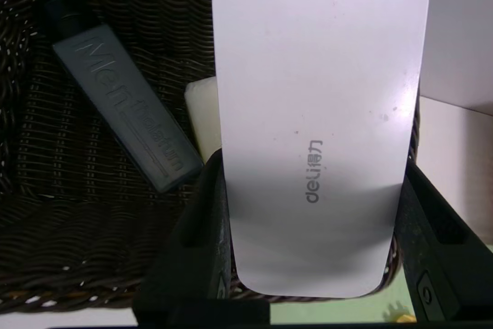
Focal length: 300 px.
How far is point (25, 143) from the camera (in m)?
0.210
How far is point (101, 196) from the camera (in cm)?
22.3
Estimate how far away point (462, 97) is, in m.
0.342
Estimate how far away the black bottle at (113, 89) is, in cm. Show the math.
Real span ≈ 3.2 cm
Edge pixels: (94, 104), (139, 71)
Span in pixels = sqrt((139 - 94)^2 + (104 - 71)^2) = 56 px
Depth = focal length * real span / span in pixels = 300 * 3.2 / 56 = 17.1 cm
